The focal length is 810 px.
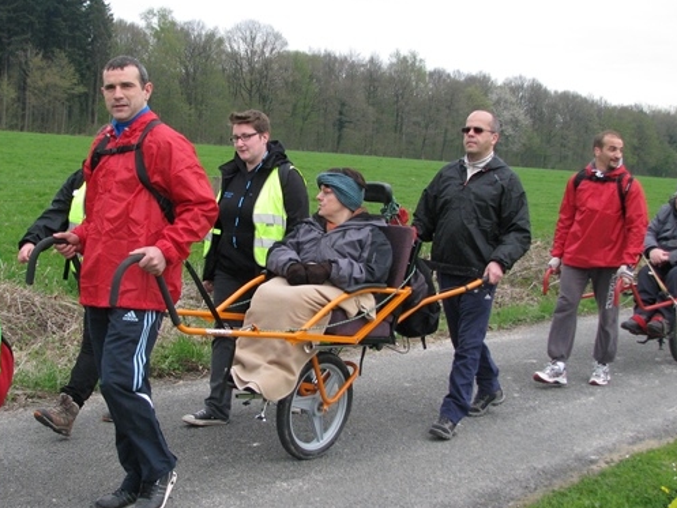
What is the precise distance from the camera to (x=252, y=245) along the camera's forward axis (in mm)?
5527

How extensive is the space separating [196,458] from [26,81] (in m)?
63.8

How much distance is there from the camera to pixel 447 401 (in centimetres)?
582

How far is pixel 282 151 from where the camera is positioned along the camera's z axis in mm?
5614

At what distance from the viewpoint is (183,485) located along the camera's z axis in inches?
182

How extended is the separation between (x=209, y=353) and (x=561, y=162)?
76135 mm

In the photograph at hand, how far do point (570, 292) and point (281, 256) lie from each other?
3402 mm

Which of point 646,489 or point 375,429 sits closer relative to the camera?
point 646,489

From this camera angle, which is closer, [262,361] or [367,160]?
[262,361]

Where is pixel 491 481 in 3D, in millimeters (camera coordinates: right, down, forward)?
(924, 1379, 4985)

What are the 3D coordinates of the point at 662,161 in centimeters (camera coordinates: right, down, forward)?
(3032, -869, 7665)

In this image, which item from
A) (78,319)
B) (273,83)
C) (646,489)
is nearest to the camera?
(646,489)

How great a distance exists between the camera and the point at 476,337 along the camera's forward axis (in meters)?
5.94

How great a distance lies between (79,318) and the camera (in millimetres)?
7800

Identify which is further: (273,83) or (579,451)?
(273,83)

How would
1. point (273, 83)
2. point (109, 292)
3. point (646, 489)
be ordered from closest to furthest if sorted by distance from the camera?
1. point (109, 292)
2. point (646, 489)
3. point (273, 83)

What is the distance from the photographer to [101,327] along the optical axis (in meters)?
4.25

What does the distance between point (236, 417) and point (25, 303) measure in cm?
294

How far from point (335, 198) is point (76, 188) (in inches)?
69.1

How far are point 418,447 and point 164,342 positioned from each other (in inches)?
109

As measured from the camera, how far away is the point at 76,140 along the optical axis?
147 feet

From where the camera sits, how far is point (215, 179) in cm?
767

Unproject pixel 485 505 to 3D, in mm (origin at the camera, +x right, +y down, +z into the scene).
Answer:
(827, 1418, 4631)
